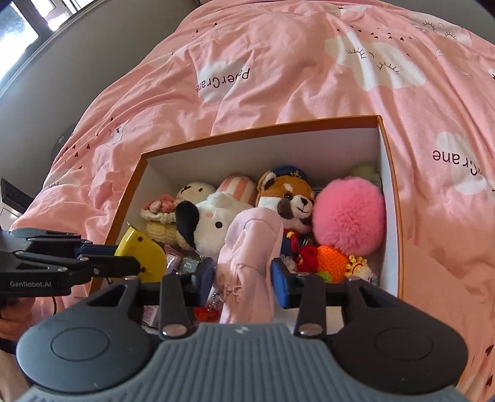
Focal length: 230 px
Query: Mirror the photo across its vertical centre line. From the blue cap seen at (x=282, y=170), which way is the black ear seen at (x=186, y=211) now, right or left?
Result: Right.
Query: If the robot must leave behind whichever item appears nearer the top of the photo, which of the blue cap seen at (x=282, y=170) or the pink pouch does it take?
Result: The pink pouch.
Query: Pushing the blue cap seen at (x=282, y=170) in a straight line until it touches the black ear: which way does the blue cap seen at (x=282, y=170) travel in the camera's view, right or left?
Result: Left.
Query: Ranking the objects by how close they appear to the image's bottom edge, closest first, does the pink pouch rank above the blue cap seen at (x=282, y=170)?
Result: Yes.
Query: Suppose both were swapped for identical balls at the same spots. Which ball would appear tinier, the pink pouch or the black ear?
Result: The black ear.
